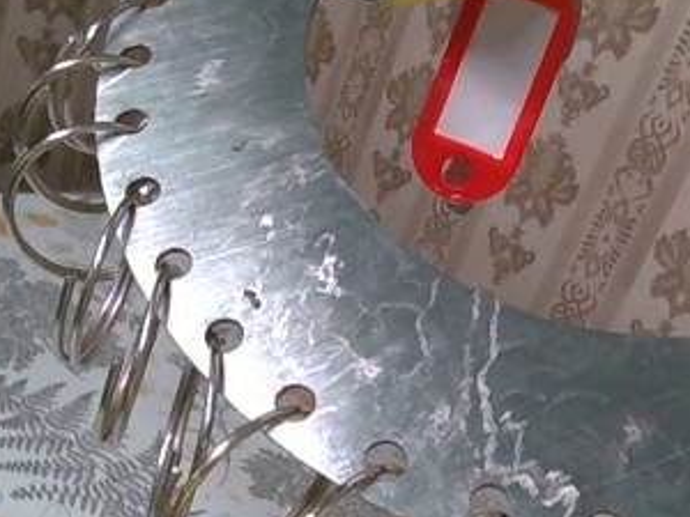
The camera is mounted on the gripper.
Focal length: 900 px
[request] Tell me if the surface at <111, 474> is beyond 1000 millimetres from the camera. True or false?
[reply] false
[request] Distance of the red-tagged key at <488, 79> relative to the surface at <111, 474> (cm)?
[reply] Close to 37 centimetres.
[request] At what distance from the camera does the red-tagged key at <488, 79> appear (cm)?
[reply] 17 centimetres or so.
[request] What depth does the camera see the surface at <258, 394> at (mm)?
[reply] The surface at <258, 394> sits about 95 millimetres away.
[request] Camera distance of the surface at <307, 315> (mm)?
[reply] It's about 99 millimetres away.
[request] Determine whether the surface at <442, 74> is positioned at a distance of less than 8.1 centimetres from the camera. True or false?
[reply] false
